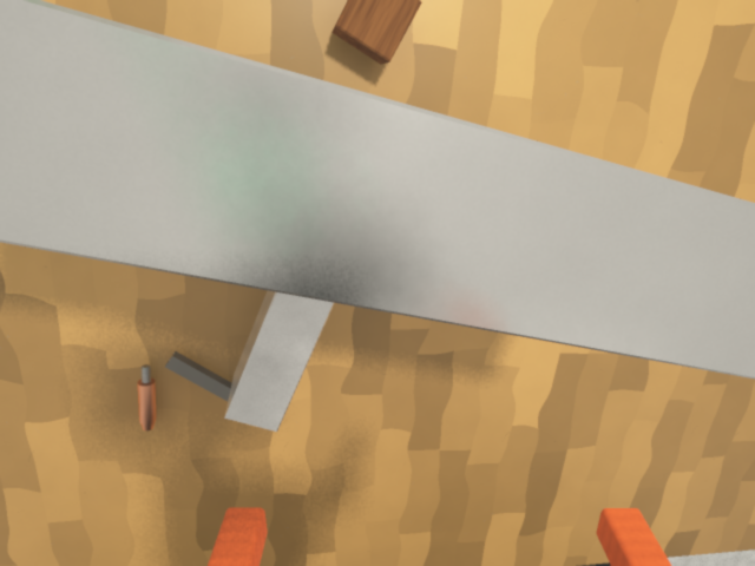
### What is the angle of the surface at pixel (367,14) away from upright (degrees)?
90

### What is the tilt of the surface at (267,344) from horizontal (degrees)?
0

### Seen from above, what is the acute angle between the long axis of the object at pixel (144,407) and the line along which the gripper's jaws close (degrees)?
83

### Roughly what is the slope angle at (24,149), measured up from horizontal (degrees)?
0

